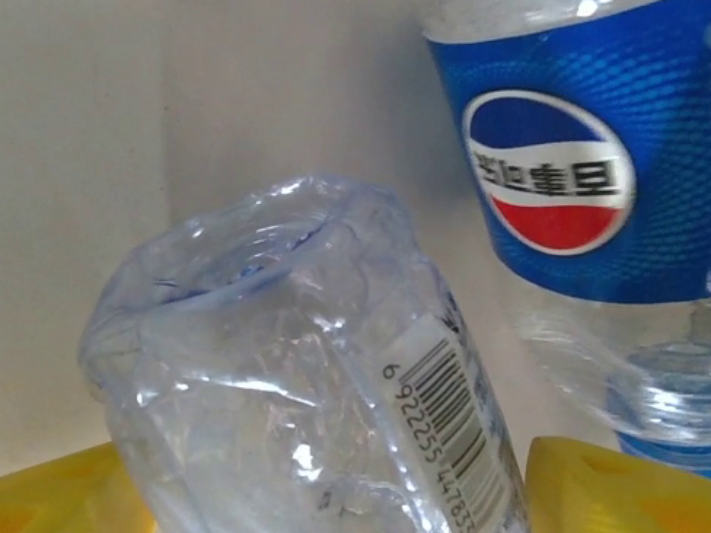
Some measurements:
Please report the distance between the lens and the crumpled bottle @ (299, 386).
7.2 cm

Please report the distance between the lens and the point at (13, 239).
8.5 cm

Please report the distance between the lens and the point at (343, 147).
10.5 cm

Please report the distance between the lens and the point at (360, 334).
7.5 cm

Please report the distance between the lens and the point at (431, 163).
11.4 cm

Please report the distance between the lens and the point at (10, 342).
8.9 cm

